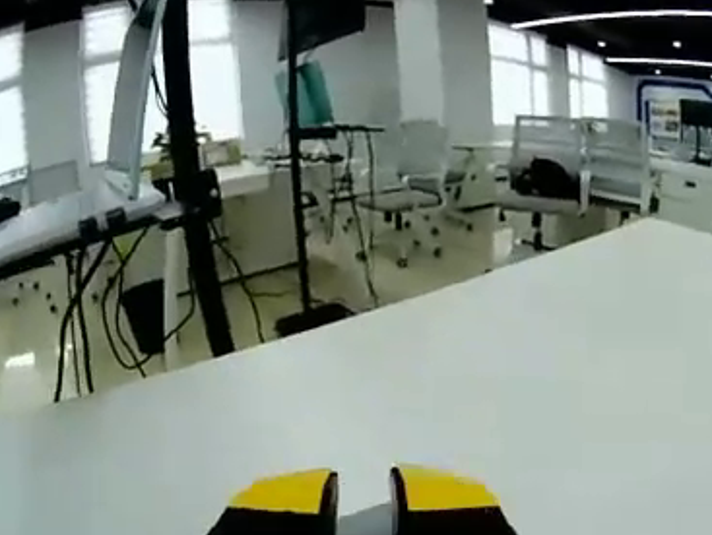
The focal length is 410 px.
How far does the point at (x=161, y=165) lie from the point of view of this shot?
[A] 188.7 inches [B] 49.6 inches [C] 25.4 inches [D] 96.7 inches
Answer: [D] 96.7 inches
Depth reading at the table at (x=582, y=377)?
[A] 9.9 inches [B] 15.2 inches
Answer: [A] 9.9 inches
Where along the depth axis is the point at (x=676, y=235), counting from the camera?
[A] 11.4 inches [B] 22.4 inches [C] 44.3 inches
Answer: [B] 22.4 inches
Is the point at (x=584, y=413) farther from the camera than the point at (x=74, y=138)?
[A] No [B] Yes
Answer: [A] No
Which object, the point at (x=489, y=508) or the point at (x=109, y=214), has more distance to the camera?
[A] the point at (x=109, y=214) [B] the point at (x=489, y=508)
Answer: [A] the point at (x=109, y=214)
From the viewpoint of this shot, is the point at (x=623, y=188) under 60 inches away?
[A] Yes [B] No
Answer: [B] No
